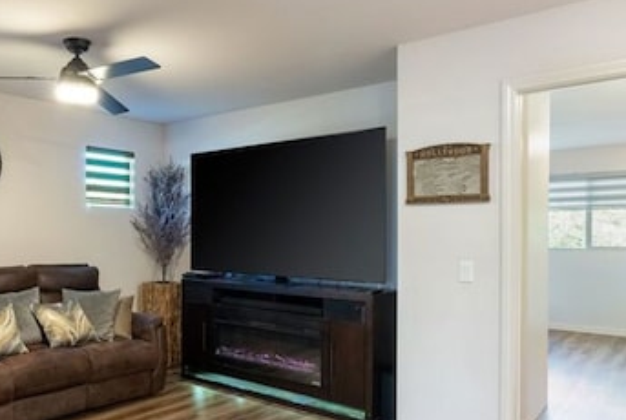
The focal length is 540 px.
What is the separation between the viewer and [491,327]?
3363 mm

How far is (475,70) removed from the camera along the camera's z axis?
347 centimetres

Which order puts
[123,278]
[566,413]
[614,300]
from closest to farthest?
[566,413]
[123,278]
[614,300]

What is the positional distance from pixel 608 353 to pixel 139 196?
18.3ft

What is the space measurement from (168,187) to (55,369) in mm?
2479

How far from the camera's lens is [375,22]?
3.31 metres

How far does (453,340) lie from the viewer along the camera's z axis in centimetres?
348

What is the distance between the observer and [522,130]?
3.52 meters

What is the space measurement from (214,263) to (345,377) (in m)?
1.65

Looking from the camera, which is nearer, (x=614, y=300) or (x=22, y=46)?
(x=22, y=46)

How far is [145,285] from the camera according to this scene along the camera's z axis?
5.38m

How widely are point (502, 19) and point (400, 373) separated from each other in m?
2.22

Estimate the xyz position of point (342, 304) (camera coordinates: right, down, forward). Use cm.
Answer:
(19, 70, 411)

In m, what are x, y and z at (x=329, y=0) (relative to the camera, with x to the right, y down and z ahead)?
(0.06, -1.10, 2.97)

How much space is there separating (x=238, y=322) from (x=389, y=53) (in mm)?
2488

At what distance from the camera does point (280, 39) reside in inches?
137

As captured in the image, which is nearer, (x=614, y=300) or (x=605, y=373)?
(x=605, y=373)

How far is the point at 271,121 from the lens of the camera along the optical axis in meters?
5.27

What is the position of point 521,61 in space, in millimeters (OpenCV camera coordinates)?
(1123, -825, 3331)

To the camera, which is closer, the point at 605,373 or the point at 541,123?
the point at 541,123

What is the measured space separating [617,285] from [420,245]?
5538 millimetres

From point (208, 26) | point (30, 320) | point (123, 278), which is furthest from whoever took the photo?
point (123, 278)

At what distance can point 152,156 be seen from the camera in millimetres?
5846
